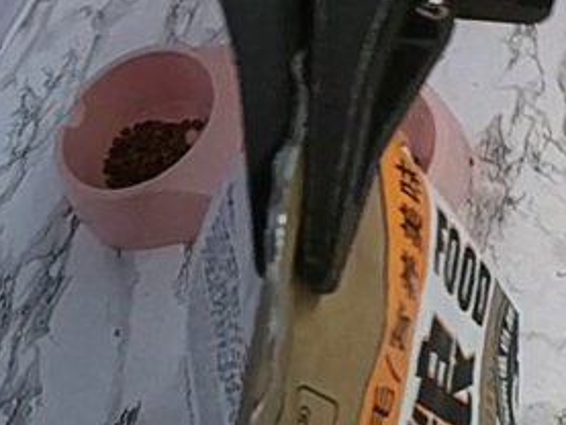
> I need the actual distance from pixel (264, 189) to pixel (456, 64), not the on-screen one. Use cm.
Just about 41.1 cm.
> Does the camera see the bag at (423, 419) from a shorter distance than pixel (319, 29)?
nope
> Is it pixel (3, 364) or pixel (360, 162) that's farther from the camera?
pixel (3, 364)
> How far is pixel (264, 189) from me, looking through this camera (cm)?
Roughly 10.5 cm from the viewpoint.
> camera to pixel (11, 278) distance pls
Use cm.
About 51.1 cm from the camera.
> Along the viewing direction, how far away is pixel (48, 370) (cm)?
Close to 45.9 cm.
